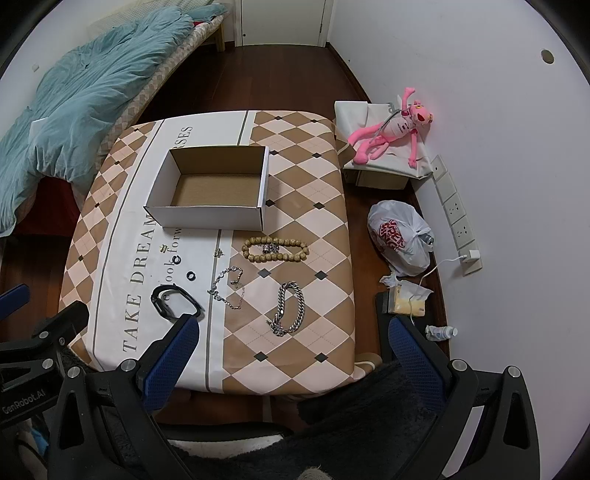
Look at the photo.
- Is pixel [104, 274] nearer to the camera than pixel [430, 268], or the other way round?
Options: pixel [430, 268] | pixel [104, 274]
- pixel [104, 274]
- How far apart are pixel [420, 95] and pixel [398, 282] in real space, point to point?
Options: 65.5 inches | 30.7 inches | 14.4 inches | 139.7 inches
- 30.7 inches
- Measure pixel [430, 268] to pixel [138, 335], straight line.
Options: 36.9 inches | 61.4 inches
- 36.9 inches
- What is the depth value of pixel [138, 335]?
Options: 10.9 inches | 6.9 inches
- 10.9 inches
